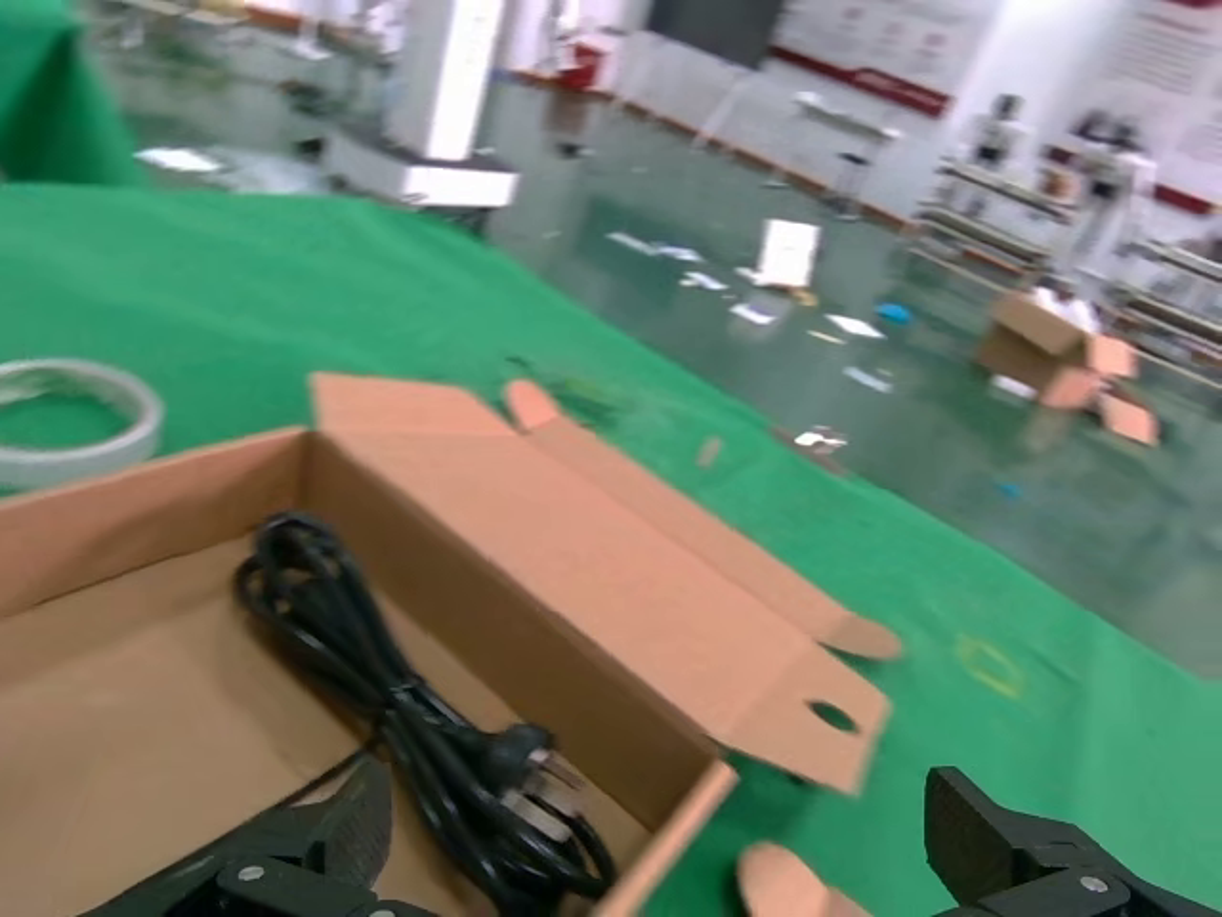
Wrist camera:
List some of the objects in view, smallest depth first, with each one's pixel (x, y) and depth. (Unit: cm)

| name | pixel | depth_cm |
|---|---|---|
| black power cable | [476, 791] | 24.4 |
| open cardboard box | [533, 570] | 32.9 |
| white tape roll | [126, 394] | 38.9 |
| white paper | [168, 159] | 279.6 |
| open cardboard box | [1068, 367] | 360.1 |
| white paper | [787, 255] | 390.0 |
| red bucket | [583, 75] | 680.8 |

